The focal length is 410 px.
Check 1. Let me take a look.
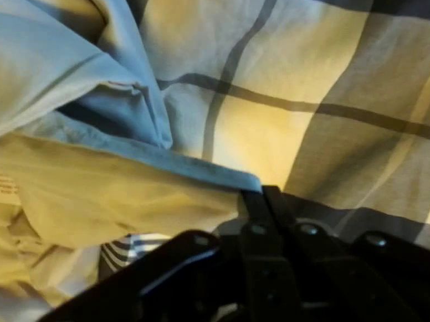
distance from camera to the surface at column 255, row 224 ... 131 mm
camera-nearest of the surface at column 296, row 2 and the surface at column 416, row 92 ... The surface at column 296, row 2
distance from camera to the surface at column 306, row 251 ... 117 mm
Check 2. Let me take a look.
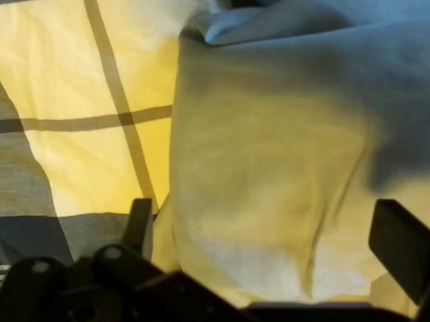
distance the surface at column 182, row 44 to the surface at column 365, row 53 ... 86 mm
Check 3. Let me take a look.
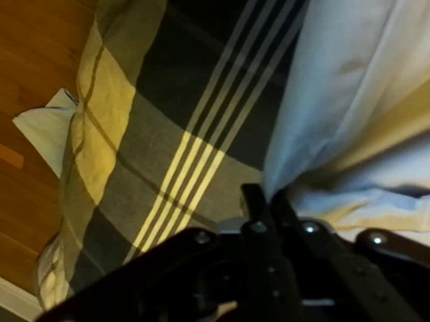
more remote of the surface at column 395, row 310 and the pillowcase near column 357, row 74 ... The pillowcase near column 357, row 74
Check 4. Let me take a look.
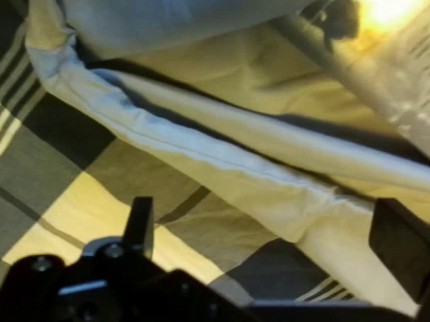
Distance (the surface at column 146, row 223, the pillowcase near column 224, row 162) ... 123 mm
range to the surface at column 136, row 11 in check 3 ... 335 mm
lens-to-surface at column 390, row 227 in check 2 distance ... 149 mm
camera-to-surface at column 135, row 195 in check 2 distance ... 293 mm
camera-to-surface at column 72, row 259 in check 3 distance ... 493 mm
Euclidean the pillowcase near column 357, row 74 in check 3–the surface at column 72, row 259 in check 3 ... 444 mm
